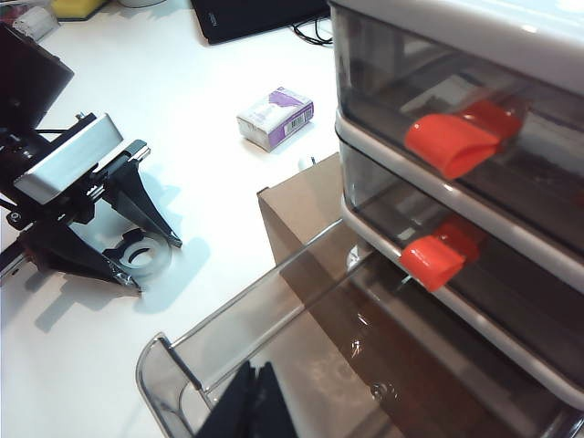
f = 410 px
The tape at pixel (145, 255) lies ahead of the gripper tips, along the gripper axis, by 23.6 cm.
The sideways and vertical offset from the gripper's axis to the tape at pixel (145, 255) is 13.2 cm to the left and 14.3 cm down.
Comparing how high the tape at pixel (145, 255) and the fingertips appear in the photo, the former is higher.
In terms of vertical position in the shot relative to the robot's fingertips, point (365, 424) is further down.
